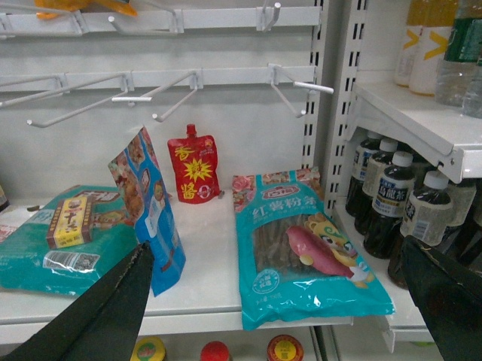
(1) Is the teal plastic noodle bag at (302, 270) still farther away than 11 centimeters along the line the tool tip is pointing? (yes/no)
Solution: yes
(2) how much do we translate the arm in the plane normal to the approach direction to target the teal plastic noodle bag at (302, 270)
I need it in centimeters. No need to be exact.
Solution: Just 7 centimeters to the right and 26 centimeters down.
